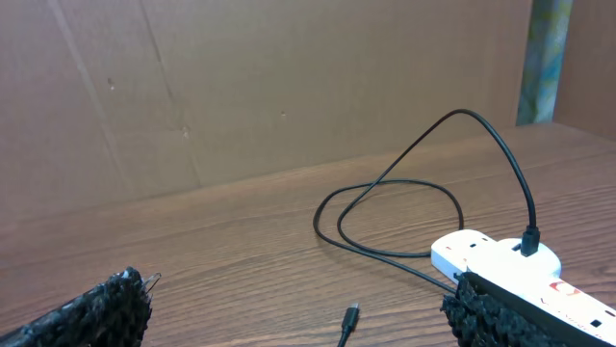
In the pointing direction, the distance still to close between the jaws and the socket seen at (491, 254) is 14.4cm.
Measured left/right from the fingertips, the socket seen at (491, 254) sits 16.0cm to the right.
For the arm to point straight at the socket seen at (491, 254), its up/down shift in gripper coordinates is 10.5cm down.
